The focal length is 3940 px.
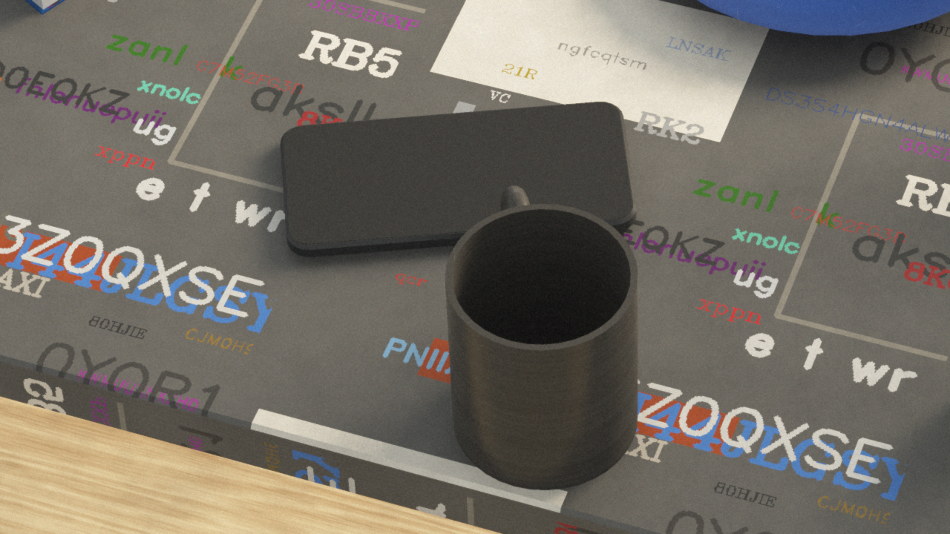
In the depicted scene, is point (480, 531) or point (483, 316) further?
point (480, 531)

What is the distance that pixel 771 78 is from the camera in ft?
5.971

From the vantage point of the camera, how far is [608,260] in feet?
5.421

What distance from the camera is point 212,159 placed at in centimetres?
179.8

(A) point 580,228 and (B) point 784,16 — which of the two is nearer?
(A) point 580,228

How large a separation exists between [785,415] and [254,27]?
336mm

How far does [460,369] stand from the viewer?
1638 mm

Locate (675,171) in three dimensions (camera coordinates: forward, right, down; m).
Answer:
(1.784, 0.091, -0.043)

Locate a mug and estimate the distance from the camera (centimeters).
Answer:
(542, 300), 169.2 centimeters

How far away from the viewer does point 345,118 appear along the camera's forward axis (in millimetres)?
1812

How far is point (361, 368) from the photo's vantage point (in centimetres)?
171.5

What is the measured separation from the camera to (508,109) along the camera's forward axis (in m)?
1.801

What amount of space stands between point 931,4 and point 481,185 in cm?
23.1

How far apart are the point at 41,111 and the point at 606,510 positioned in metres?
0.349

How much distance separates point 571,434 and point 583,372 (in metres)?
0.038

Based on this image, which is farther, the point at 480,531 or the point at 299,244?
the point at 480,531

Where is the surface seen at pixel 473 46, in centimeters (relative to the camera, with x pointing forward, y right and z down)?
(183.9, -0.1, -10.3)

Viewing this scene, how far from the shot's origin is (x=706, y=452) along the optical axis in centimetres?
167.9
